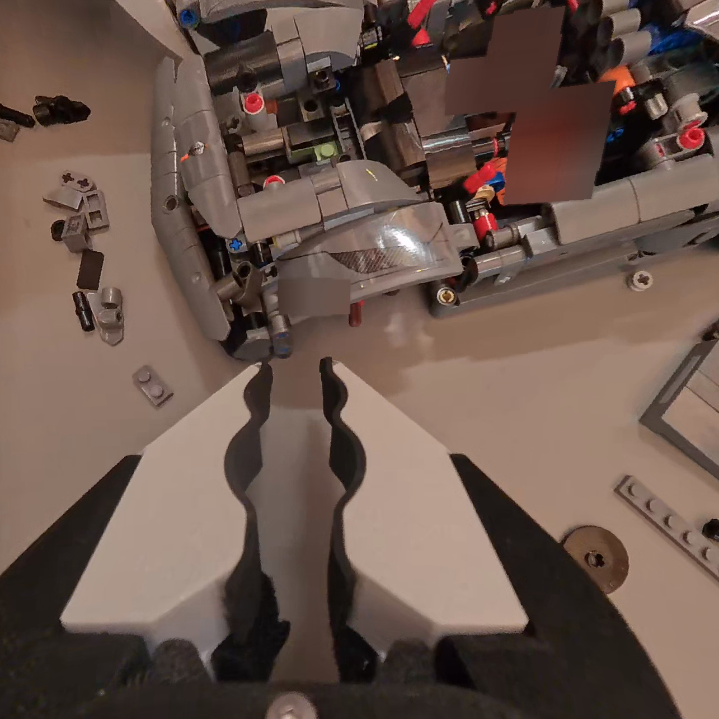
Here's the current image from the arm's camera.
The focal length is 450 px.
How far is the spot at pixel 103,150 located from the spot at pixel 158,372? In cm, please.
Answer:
10.6 cm.
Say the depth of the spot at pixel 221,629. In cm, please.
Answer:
6.4 cm.
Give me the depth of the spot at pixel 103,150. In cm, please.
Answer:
19.7 cm.
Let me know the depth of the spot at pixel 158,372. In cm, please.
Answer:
17.2 cm.
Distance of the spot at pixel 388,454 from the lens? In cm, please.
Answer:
9.5 cm.
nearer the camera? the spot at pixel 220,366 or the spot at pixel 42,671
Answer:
The spot at pixel 42,671.
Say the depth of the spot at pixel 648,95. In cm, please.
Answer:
16.1 cm.
